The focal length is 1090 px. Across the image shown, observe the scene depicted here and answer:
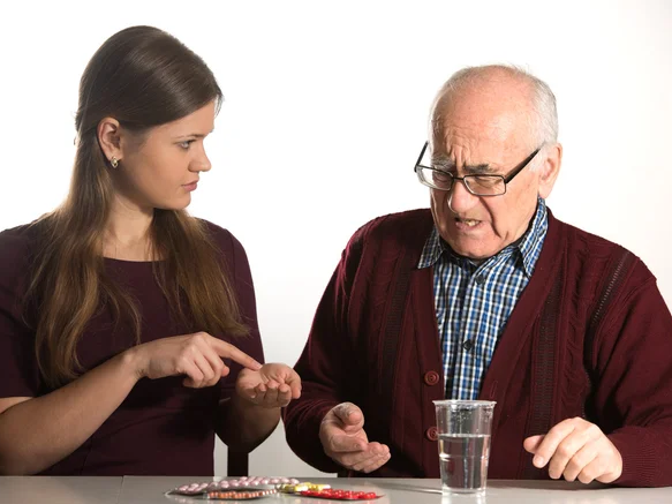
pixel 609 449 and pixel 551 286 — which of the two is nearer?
pixel 609 449

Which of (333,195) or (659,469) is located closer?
(659,469)

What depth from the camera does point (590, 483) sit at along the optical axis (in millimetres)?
2054

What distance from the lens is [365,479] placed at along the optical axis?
209cm

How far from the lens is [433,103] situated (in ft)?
8.00

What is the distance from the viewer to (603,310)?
2318 millimetres

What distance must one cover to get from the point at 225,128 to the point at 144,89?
142 centimetres

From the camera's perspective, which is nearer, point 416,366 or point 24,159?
point 416,366

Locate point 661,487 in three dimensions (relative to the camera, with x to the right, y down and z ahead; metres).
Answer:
(0.61, 0.44, 2.04)

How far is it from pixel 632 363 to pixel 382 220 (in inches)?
28.2

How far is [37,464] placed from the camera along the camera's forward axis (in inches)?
92.5

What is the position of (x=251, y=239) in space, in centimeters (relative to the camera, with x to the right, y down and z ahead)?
(-30, -5, 390)

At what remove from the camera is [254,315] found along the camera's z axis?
9.09 feet

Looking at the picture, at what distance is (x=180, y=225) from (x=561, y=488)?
1.16 metres

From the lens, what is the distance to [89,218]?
2.58 meters

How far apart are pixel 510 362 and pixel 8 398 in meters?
1.10

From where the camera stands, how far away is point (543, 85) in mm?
2426

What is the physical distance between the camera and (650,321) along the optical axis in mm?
2287

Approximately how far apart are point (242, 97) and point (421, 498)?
233 centimetres

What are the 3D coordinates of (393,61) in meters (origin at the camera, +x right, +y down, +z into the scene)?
(0.21, -0.69, 3.96)

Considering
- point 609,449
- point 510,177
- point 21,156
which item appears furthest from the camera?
point 21,156

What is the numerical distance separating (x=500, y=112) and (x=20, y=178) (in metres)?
2.08

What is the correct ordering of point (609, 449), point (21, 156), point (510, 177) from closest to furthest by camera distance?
point (609, 449)
point (510, 177)
point (21, 156)
